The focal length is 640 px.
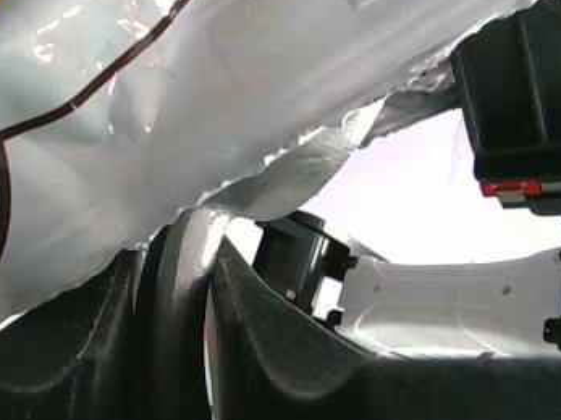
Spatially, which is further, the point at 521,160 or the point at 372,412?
the point at 521,160

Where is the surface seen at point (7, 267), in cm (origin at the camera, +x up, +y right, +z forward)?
(-1.0, -4.8, 10.6)

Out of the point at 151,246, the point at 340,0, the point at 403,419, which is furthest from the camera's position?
the point at 151,246

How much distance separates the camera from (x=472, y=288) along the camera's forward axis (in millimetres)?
431

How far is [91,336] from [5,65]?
0.047 metres

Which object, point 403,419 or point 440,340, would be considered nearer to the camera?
point 403,419

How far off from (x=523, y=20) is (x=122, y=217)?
0.168 metres

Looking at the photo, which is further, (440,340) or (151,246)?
(440,340)

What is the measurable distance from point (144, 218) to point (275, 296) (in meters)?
0.027

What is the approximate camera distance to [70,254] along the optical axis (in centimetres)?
10.9

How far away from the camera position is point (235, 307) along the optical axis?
0.095 m

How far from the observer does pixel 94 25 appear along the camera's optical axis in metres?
0.097

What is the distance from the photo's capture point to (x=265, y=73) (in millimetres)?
98

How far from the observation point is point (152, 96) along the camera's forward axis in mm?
101

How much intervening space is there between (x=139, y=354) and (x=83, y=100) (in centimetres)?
4.3

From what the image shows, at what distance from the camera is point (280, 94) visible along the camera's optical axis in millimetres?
99

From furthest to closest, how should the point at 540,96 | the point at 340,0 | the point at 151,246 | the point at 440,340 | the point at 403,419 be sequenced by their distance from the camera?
the point at 440,340 → the point at 540,96 → the point at 151,246 → the point at 340,0 → the point at 403,419

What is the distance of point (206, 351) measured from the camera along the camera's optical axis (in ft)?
0.359

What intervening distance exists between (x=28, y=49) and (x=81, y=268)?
40mm

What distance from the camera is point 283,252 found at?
0.499 metres

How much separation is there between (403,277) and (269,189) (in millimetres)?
379

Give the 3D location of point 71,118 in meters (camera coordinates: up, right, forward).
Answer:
(0.015, -0.035, 0.101)

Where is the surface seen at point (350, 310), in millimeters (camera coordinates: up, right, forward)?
(-76, 51, 501)
